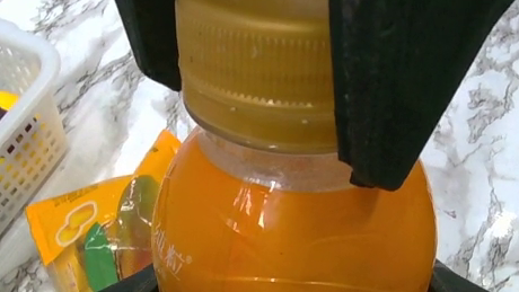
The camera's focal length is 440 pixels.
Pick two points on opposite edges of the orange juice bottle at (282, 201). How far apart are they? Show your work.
True span ≈ 5.5 cm
Edge pixels: (158, 201), (431, 201)
Apparent span = 431 − 158 = 273 px
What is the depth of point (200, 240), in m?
0.08
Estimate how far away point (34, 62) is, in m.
0.34
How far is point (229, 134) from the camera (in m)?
0.07
